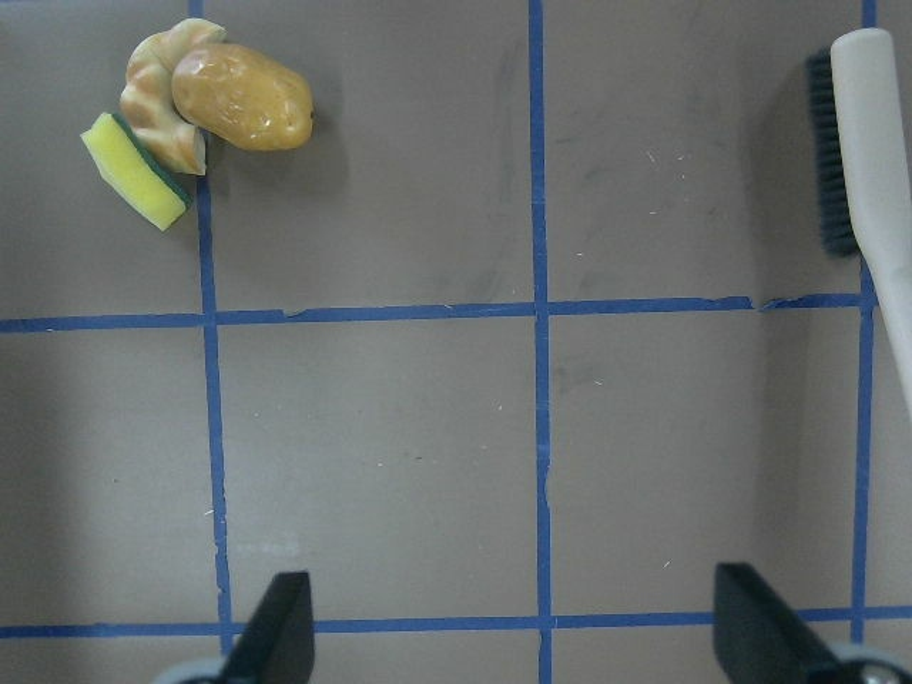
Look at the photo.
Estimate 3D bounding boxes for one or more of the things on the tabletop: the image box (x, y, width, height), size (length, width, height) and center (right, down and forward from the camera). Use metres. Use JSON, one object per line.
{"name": "yellow green sponge", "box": [81, 113, 110, 118], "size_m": [0.071, 0.034, 0.053], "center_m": [-0.213, -0.114, 0.454]}
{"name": "beige toy dumpling", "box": [120, 19, 107, 156], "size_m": [0.103, 0.060, 0.030], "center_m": [-0.195, -0.172, 0.461]}

